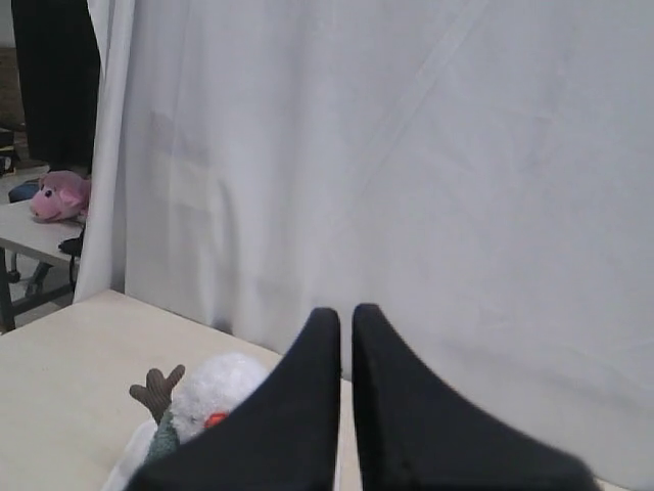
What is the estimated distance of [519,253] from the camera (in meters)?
0.658

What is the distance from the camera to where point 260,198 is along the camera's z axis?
80.1cm

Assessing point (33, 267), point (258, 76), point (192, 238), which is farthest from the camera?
point (33, 267)

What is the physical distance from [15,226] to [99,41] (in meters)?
0.731

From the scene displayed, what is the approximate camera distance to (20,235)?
1.261 metres

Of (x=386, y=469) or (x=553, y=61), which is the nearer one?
(x=386, y=469)

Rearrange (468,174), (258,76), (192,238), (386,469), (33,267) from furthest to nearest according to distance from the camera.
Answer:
(33,267) > (192,238) > (258,76) > (468,174) > (386,469)

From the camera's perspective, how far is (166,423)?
500 millimetres

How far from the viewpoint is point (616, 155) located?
1.918 ft

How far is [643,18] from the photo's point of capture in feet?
1.785

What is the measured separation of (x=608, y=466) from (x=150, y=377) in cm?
60.2

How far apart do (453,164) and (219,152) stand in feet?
1.216

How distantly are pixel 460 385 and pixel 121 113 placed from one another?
704 mm

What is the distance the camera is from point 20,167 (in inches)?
203.26

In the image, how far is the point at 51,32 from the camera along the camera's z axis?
118.2 centimetres

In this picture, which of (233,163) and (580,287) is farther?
(233,163)

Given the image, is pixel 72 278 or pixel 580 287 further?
pixel 72 278

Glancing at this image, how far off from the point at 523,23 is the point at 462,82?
0.092 m

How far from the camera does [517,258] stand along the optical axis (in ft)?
2.167

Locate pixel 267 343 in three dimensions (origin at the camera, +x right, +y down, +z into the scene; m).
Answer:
(-0.101, 0.202, 0.868)

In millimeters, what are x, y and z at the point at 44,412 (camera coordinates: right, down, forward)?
(-371, 247, 671)

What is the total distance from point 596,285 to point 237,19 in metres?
0.607

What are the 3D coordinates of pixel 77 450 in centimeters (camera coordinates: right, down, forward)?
(-30.2, 27.3, 61.7)
